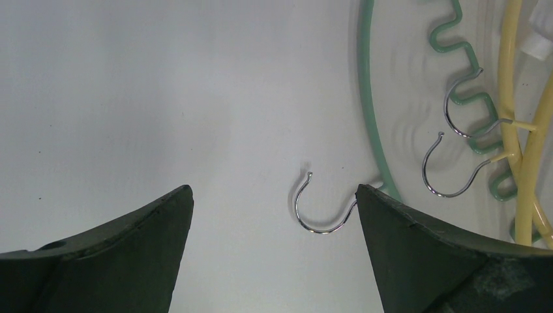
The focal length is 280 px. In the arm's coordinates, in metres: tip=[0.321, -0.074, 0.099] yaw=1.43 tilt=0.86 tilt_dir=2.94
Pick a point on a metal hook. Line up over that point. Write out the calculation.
Metal hook: pixel (336, 227)
Where the gripper would land: (269, 176)
Error right in the image ≈ 0.058 m
Error up in the image ≈ -0.046 m
Image right, in the arm's axes = (cos(yaw), sin(yaw)) = (cos(1.43), sin(1.43)) = (0.140, 0.990)
Image up, in the arm's axes = (-sin(yaw), cos(yaw)) = (-0.990, 0.140)
Move = error right · image right + error up · image up = 0.058 · (0.140, 0.990) + (-0.046) · (-0.990, 0.140) = (0.054, 0.051) m
Goal = tip + move = (0.321, -0.074) + (0.054, 0.051) = (0.375, -0.023) m
Distance to move = √(0.054² + 0.051²) = 0.074 m
Already lined up (within 0.02 m)? 0.074 ≥ 0.02, so no
